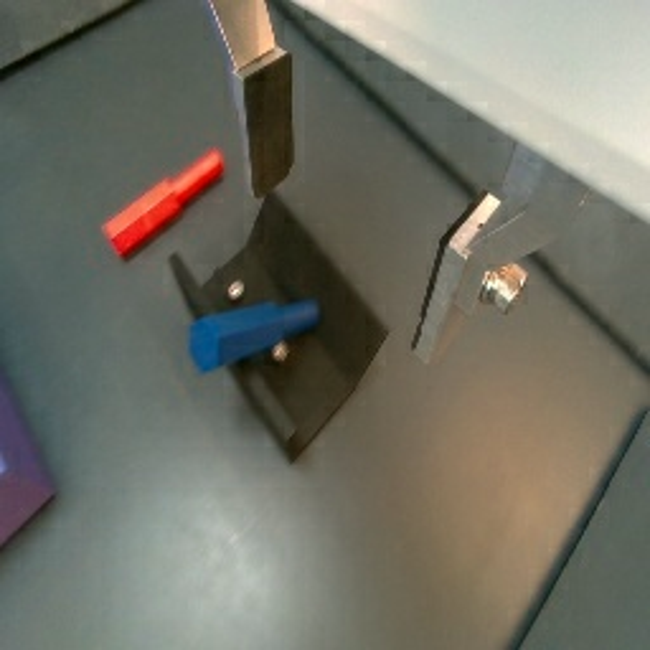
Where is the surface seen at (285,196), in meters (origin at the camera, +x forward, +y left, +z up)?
(0.341, 0.027, 0.084)

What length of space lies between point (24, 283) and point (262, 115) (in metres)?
0.263

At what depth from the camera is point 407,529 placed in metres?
0.251

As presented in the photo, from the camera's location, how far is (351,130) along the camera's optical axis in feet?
1.217

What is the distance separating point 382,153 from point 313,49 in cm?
12.4

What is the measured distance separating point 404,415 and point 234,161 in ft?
0.721

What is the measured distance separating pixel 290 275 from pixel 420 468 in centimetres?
13.6

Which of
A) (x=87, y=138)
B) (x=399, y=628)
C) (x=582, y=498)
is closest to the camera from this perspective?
(x=399, y=628)

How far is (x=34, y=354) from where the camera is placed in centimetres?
28.3

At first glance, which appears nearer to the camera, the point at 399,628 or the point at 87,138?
the point at 399,628

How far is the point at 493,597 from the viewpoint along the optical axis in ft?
0.785

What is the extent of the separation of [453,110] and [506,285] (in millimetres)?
288

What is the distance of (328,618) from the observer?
0.233m

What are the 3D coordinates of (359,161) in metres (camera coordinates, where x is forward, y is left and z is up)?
(0.358, -0.038, 0.113)

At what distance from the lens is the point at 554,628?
0.222m

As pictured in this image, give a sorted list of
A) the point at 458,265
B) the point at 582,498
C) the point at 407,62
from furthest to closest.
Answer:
the point at 582,498, the point at 458,265, the point at 407,62

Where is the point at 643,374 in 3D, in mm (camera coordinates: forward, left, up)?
(295, -244, -26)

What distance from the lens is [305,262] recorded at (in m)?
0.284

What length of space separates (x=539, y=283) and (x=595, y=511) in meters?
0.134

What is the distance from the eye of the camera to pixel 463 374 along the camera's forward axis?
290mm

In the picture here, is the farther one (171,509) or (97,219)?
(97,219)

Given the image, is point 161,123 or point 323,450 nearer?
point 323,450

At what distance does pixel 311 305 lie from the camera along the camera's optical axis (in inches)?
10.89
